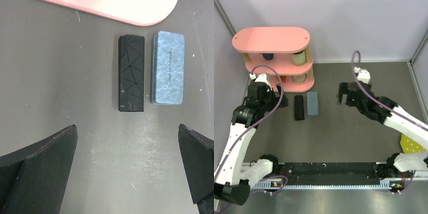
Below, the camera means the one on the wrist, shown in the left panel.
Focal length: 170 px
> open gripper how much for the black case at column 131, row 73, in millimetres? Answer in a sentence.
The real width of the black case at column 131, row 73 is roughly 54 mm.
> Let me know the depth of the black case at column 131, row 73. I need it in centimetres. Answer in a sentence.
The distance between the lens and the black case at column 131, row 73 is 36.6 cm.
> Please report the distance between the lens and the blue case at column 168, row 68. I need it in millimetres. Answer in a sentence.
The camera is separated from the blue case at column 168, row 68 by 384 mm.
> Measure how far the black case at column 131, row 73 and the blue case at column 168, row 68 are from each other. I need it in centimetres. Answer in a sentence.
The distance of the black case at column 131, row 73 from the blue case at column 168, row 68 is about 8.5 cm.
